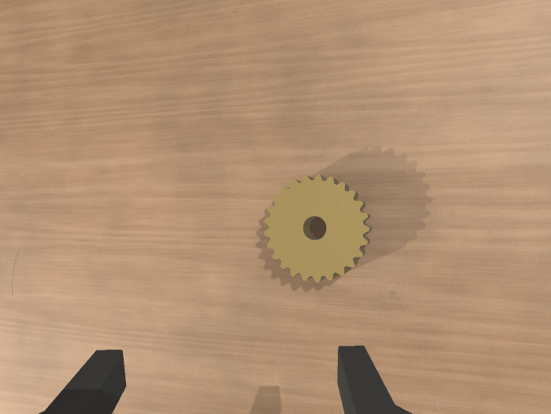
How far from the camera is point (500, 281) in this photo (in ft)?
0.593

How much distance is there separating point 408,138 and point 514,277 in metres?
0.075

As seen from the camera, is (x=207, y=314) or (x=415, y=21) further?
(x=207, y=314)

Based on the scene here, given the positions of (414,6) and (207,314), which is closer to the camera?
(414,6)

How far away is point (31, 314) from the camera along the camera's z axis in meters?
0.256

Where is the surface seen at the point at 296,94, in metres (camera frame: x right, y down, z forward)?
(0.011, -0.056, 0.211)

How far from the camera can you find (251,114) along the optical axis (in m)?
0.218

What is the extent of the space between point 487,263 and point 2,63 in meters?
0.303

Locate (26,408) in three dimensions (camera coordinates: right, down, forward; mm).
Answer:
(-149, 120, 255)

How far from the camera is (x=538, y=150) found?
0.584 ft

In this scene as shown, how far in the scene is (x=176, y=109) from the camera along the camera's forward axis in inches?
9.10

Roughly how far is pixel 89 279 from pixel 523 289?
0.730ft

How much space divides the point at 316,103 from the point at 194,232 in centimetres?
9.2

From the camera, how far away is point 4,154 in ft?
0.875

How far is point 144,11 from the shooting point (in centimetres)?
23.9

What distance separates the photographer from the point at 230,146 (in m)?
0.221
